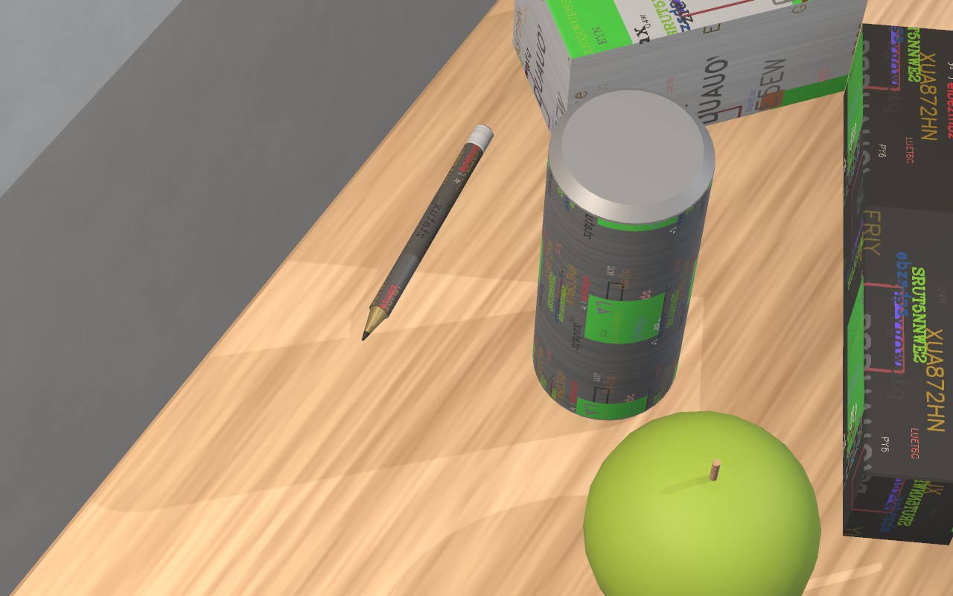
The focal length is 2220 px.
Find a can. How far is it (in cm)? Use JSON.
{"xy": [619, 249], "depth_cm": 70.4}
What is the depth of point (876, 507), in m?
0.758
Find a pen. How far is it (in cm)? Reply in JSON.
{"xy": [427, 228], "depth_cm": 83.6}
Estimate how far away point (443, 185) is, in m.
0.847
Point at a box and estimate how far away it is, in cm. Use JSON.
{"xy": [899, 286], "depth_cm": 77.9}
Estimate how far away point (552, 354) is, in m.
0.778
